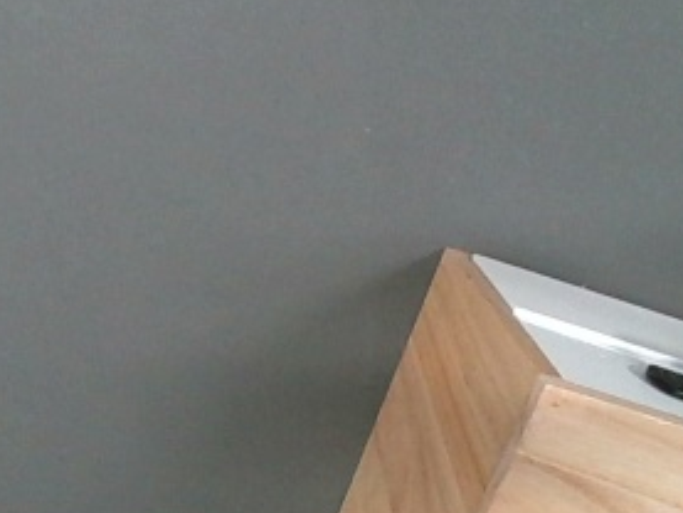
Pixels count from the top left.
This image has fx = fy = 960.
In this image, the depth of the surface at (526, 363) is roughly 39.4cm.
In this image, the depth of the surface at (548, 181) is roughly 56.9cm.
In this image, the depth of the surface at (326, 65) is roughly 53.6cm.
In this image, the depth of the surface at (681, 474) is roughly 38.3cm.
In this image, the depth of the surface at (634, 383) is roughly 41.7cm.
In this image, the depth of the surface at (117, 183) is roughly 54.2cm.
